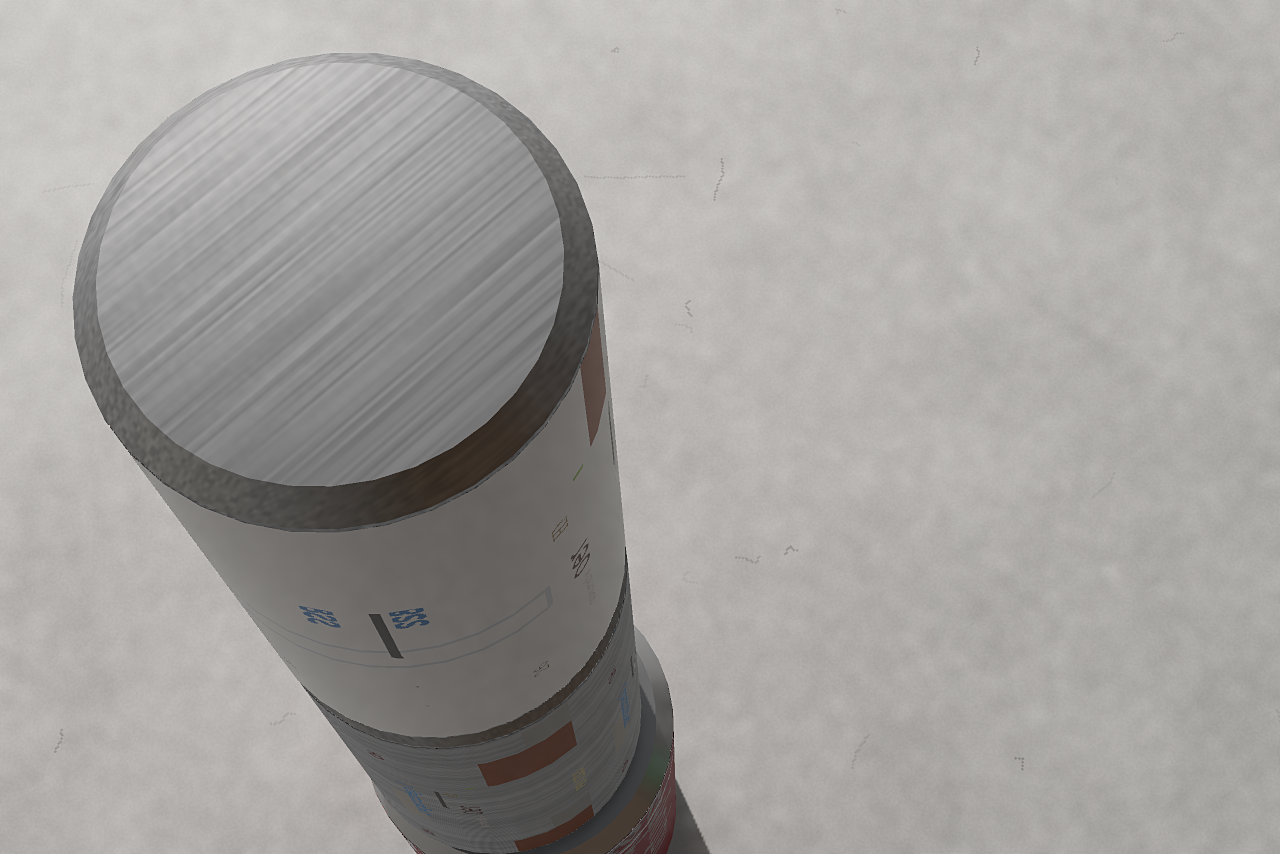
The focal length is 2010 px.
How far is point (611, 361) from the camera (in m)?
0.63
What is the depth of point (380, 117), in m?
0.26
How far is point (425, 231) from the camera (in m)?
0.25
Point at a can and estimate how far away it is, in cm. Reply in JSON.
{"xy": [369, 380], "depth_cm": 24.2}
